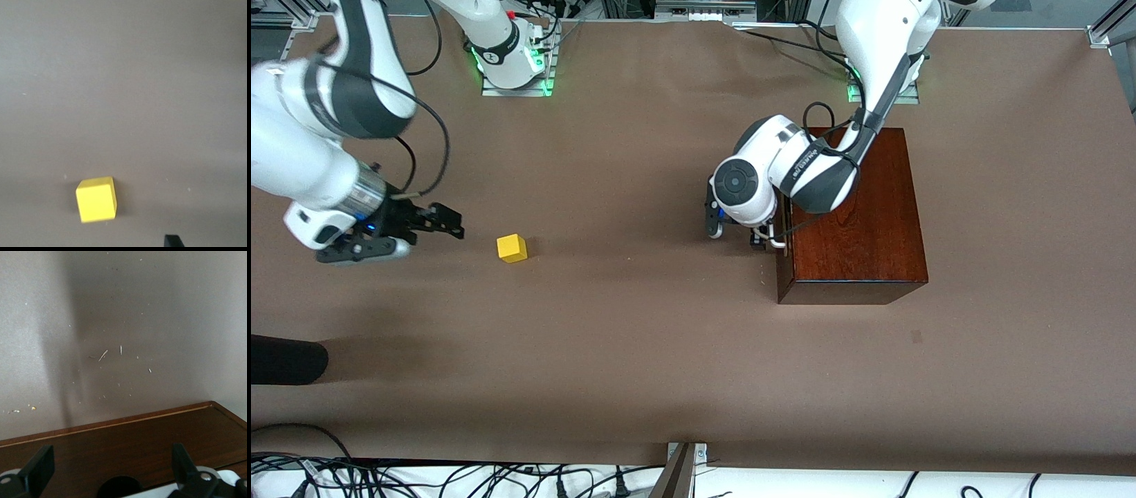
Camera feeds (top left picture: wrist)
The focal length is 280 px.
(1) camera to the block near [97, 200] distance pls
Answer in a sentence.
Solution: The depth of the block near [97, 200] is 15.7 inches.
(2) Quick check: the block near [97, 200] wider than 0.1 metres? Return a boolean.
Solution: False
